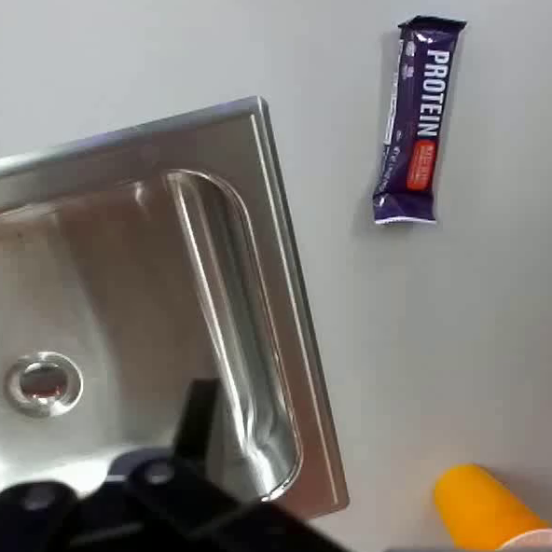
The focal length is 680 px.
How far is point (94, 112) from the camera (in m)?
0.451
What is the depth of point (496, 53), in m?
0.493
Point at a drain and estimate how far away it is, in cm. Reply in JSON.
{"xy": [45, 376], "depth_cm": 59.9}
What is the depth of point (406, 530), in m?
0.675
